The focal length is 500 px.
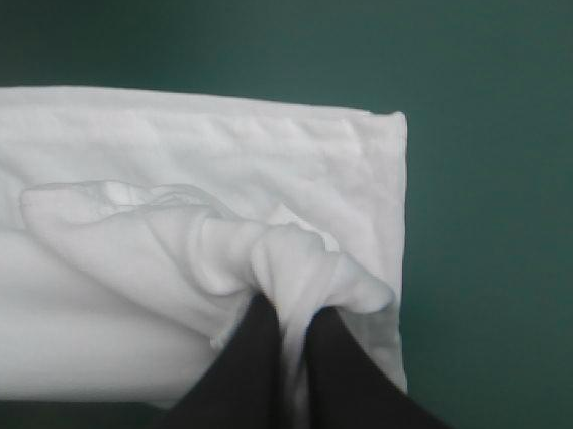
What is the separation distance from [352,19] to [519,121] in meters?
0.094

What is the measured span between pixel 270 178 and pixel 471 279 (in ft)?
0.339

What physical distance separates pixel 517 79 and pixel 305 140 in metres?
0.105

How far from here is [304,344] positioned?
100 mm

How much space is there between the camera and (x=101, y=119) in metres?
0.240

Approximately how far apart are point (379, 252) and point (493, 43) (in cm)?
11.5

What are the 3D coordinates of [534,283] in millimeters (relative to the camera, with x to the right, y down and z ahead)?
(111, 31, 229)

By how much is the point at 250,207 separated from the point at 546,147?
0.140m

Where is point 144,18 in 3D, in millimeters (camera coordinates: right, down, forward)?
(-74, -103, 259)

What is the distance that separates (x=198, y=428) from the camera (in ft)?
0.225

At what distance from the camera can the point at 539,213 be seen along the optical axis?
231 millimetres

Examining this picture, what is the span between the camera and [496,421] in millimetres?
225

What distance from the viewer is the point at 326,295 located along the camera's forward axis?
0.359 ft

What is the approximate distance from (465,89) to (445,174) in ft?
0.139

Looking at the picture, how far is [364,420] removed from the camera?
2.76 inches

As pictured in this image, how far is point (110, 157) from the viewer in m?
0.236

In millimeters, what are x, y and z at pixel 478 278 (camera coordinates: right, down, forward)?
(88, 29, 232)

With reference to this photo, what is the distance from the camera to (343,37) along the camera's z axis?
9.76 inches
